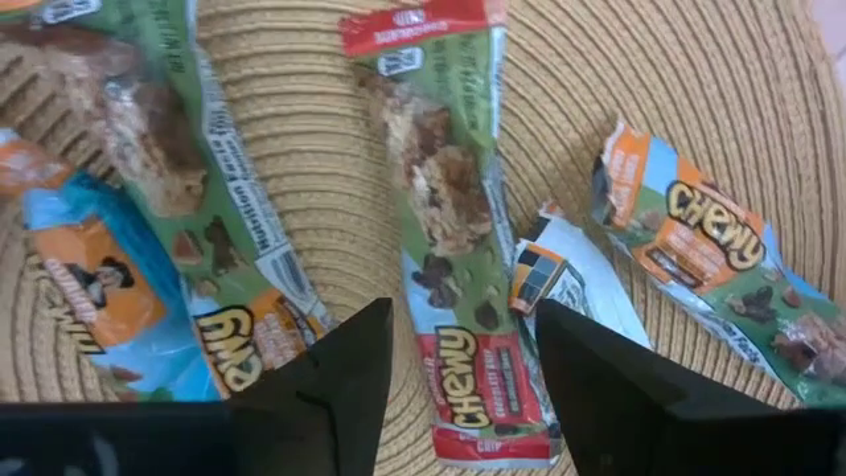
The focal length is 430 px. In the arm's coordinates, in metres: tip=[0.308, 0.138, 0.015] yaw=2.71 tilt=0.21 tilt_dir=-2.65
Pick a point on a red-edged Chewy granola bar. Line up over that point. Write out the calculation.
Red-edged Chewy granola bar: pixel (450, 226)
Where the gripper would land: (460, 305)
Error right in the picture ≈ -0.003 m
Error up in the picture ≈ 0.022 m
Picture right, in the arm's axes = (cos(yaw), sin(yaw)) = (cos(2.71), sin(2.71)) = (-0.908, 0.418)
Picture up, in the arm's axes = (-sin(yaw), cos(yaw)) = (-0.418, -0.908)
Move = error right × picture right + error up × picture up = -0.003 × (-0.908, 0.418) + 0.022 × (-0.418, -0.908) = (-0.006, -0.021) m
Target = tip + move = (0.308, 0.138) + (-0.006, -0.021) = (0.302, 0.117) m
Distance to move = √((-0.006)² + (-0.021)²) = 0.022 m
Lined up to begin with (within 0.02 m)? 0.022 ≥ 0.02, so no
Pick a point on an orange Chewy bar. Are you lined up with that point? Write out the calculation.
Orange Chewy bar: pixel (699, 251)
Where the gripper would land: (460, 305)
Error right in the picture ≈ 0.072 m
Error up in the picture ≈ 0.012 m
Picture right, in the arm's axes = (cos(yaw), sin(yaw)) = (cos(2.71), sin(2.71)) = (-0.908, 0.418)
Picture up, in the arm's axes = (-sin(yaw), cos(yaw)) = (-0.418, -0.908)
Move = error right × picture right + error up × picture up = 0.072 × (-0.908, 0.418) + 0.012 × (-0.418, -0.908) = (-0.070, 0.019) m
Target = tip + move = (0.308, 0.138) + (-0.070, 0.019) = (0.238, 0.157) m
Distance to move = √((-0.070)² + 0.019²) = 0.073 m
Lined up (within 0.02 m)? 0.073 ≥ 0.02, so no
